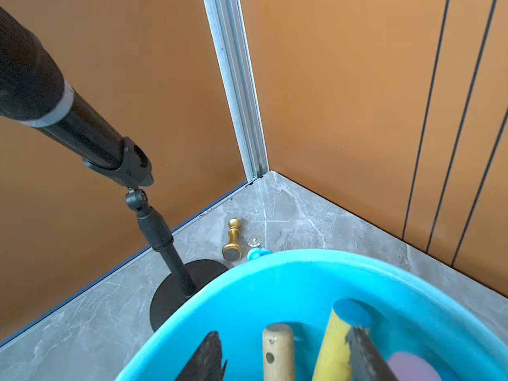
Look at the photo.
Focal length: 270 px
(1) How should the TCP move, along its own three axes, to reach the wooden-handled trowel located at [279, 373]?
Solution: 0.2 in left, 3.9 in down, 2.1 in forward
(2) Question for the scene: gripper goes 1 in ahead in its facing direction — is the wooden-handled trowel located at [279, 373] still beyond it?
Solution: yes
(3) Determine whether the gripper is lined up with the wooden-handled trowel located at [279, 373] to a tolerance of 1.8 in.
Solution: no
